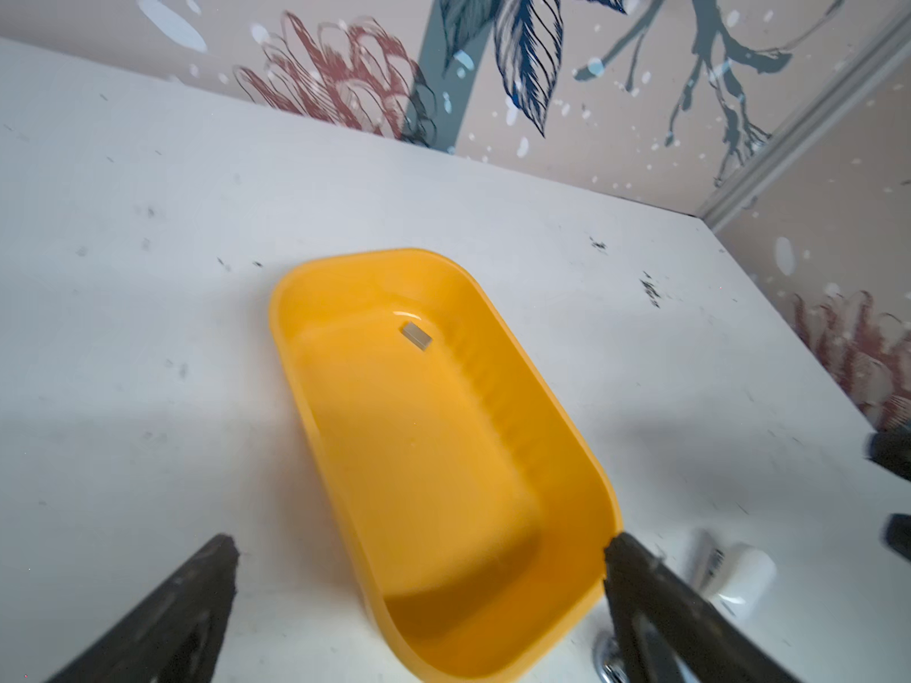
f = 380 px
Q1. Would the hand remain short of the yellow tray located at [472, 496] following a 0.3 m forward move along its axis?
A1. No

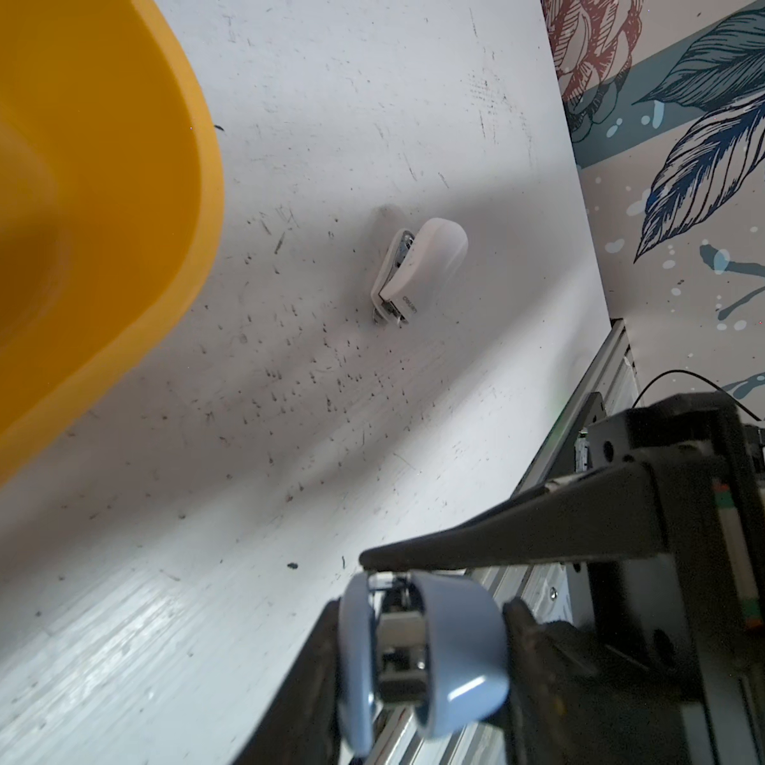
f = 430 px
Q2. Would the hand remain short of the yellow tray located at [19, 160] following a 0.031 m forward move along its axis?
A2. Yes

